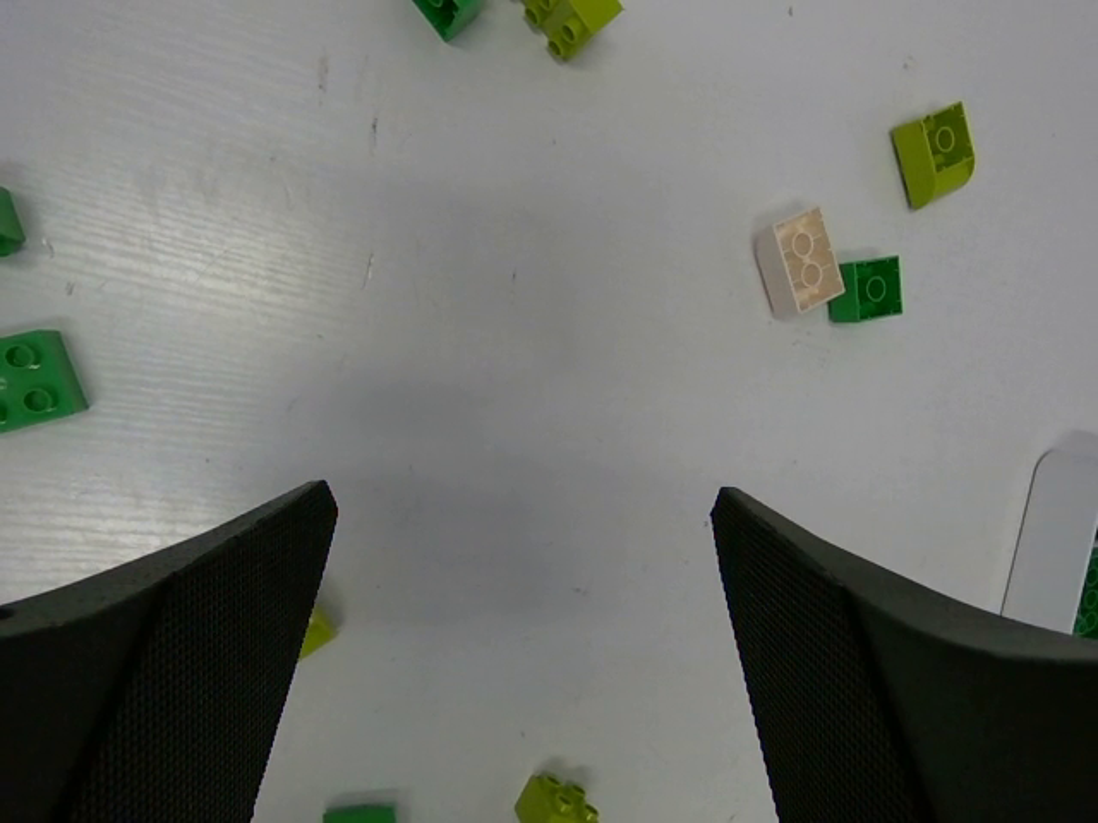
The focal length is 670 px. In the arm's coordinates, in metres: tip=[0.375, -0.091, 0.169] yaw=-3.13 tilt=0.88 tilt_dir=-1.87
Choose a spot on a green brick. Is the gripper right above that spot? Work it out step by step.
Green brick: at (40, 386)
Spot straight below the gripper: (411, 434)
Error right in the picture ≈ -0.134 m
Error up in the picture ≈ 0.021 m
Picture right, in the arm's axes = (cos(yaw), sin(yaw)) = (cos(-3.13), sin(-3.13)) = (-1.000, -0.012)
Picture up, in the arm's axes = (-sin(yaw), cos(yaw)) = (0.012, -1.000)
Move = error right × picture right + error up × picture up = -0.134 × (-1.000, -0.012) + 0.021 × (0.012, -1.000) = (0.134, -0.019) m
New position = tip + move = (0.375, -0.091) + (0.134, -0.019) = (0.509, -0.110) m
Length of the move = √(0.134² + (-0.019)²) = 0.135 m
Lined up (within 0.02 m)? 0.135 ≥ 0.02, so no
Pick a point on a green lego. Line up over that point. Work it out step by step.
Green lego: at (935, 153)
Spot straight below the gripper: (411, 434)
Error right in the picture ≈ 0.278 m
Error up in the picture ≈ 0.150 m
Picture right, in the arm's axes = (cos(yaw), sin(yaw)) = (cos(-3.13), sin(-3.13)) = (-1.000, -0.012)
Picture up, in the arm's axes = (-sin(yaw), cos(yaw)) = (0.012, -1.000)
Move = error right × picture right + error up × picture up = 0.278 × (-1.000, -0.012) + 0.150 × (0.012, -1.000) = (-0.276, -0.153) m
New position = tip + move = (0.375, -0.091) + (-0.276, -0.153) = (0.099, -0.244) m
Length of the move = √((-0.276)² + (-0.153)²) = 0.316 m
Lined up before the move (within 0.02 m)? 0.316 ≥ 0.02, so no
